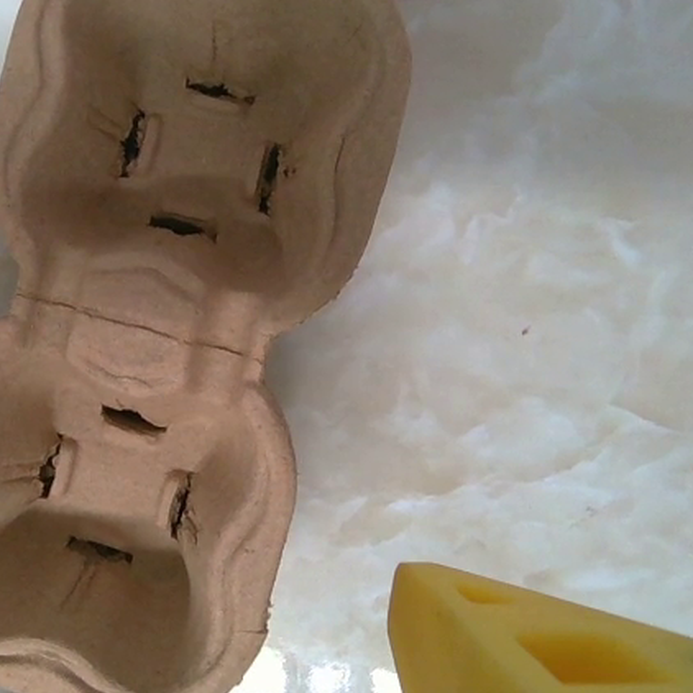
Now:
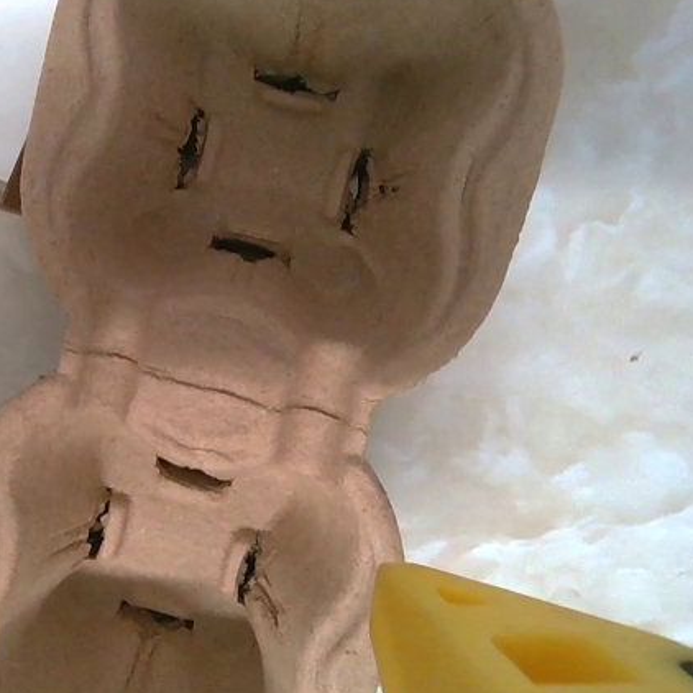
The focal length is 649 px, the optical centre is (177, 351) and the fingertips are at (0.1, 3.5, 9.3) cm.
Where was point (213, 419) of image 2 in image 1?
[134, 350]
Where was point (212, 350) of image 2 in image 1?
[135, 293]
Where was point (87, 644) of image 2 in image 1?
[36, 569]
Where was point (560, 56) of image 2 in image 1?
[408, 59]
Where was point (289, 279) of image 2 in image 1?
[212, 250]
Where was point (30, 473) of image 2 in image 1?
out of view
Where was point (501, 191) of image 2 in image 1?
[364, 163]
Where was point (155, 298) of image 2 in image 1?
[92, 254]
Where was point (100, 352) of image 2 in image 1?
[48, 300]
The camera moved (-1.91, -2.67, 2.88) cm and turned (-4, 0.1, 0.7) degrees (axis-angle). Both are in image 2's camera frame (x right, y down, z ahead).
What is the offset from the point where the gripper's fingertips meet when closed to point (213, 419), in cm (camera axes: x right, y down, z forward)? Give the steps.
Match in image 1: (134, 350)
Lens distortion: small
Without the rotation = (134, 350) rotated by (4, -0.1, -0.7) degrees = (132, 305)
Disparity in y = 305 - 419 = -114 px
Pixels from centre = 305 - 351 = -46 px
Depth = (focal length * move down - pixels from centre * move ahead) / disparity = (649 * (-2.67) - (-46) * 2.88) / (-114) = (-1732.83 - (-132.48)) / (-114) = -1600.35 / (-114) = 14.0 cm
Right of the camera = (x - centre x) * depth / focal length = (213 - 177) * 14.0 / 649 = 0.8 cm
Down from the camera = (y - centre y) * depth / focal length = (419 - 351) * 14.0 / 649 = 1.5 cm
From the fingertips = (right, down, depth) - fingertips = (0.8, 1.5, 14.0) - (0.1, 3.5, 9.3) = (0.7, -2.0, 4.7) cm
Between the fingers? no
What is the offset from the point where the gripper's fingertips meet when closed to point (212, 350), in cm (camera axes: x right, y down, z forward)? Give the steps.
Match in image 1: (135, 293)
Lens distortion: small
Without the rotation = (135, 293) rotated by (4, -0.1, -0.7) degrees = (133, 247)
Disparity in y = 247 - 350 = -103 px
Pixels from centre = 247 - 351 = -104 px
Depth = (focal length * move down - pixels from centre * move ahead) / disparity = (649 * (-2.67) - (-104) * 2.88) / (-103) = (-1732.83 - (-299.52)) / (-103) = -1433.31 / (-103) = 13.9 cm
Right of the camera = (x - centre x) * depth / focal length = (212 - 177) * 13.9 / 649 = 0.7 cm
Down from the camera = (y - centre y) * depth / focal length = (350 - 351) * 13.9 / 649 = 0.0 cm
From the fingertips = (right, down, depth) - fingertips = (0.7, 0.0, 13.9) - (0.1, 3.5, 9.3) = (0.6, -3.5, 4.6) cm
Between the fingers? no
